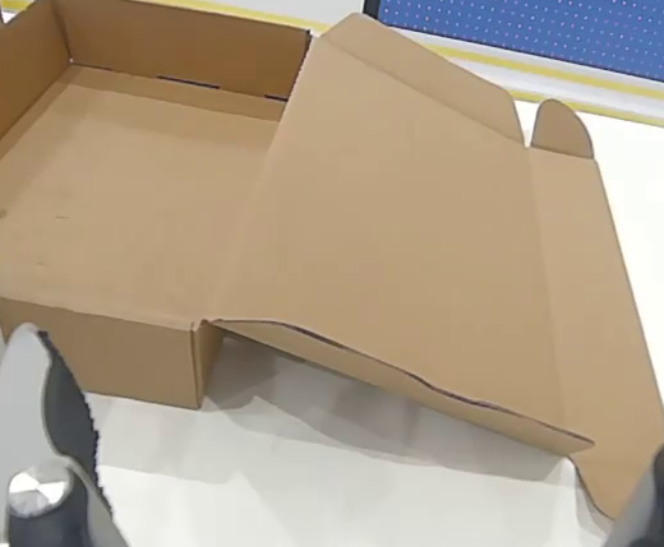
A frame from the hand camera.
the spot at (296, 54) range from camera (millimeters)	514
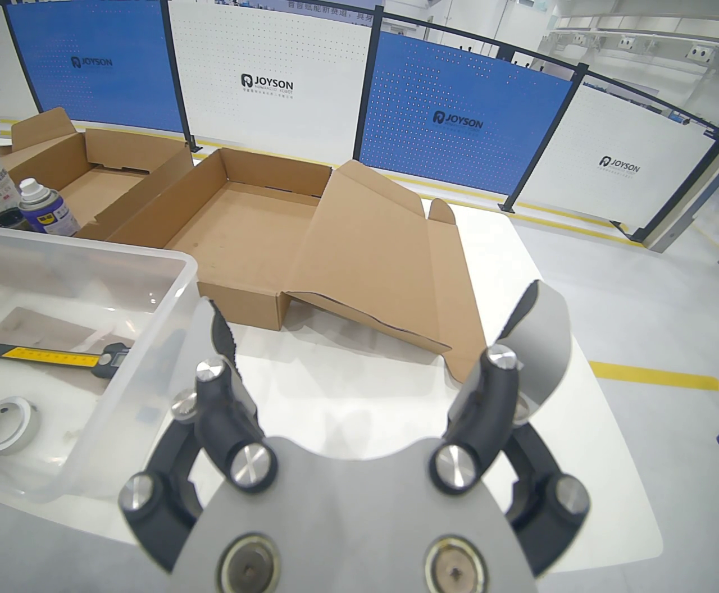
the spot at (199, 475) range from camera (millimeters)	212
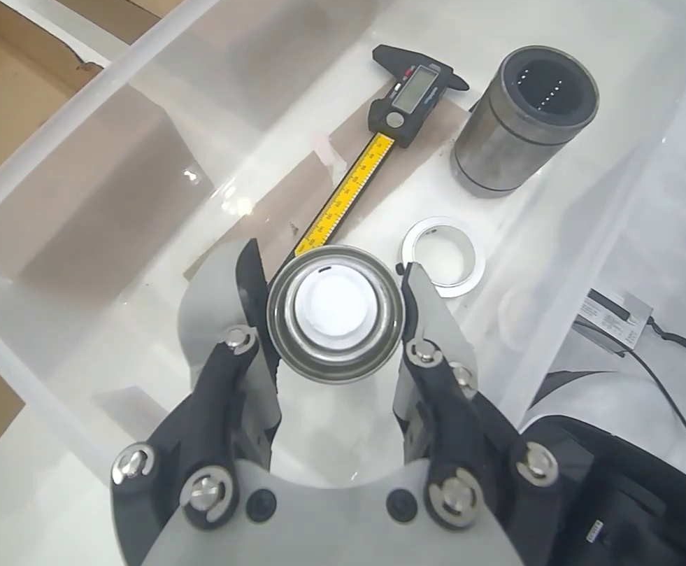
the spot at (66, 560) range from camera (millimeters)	164
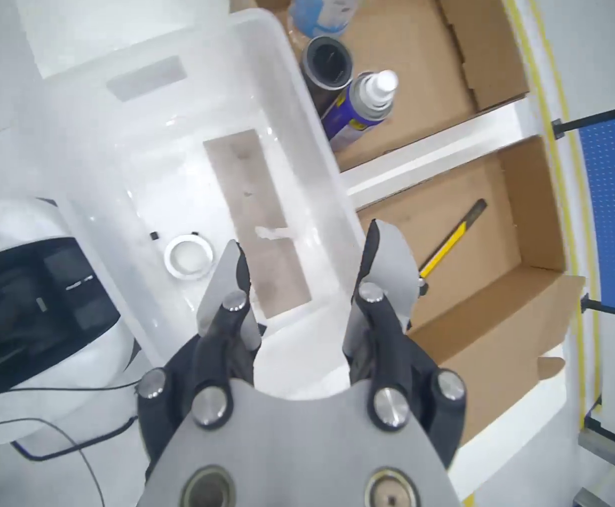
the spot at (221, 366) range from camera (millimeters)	67
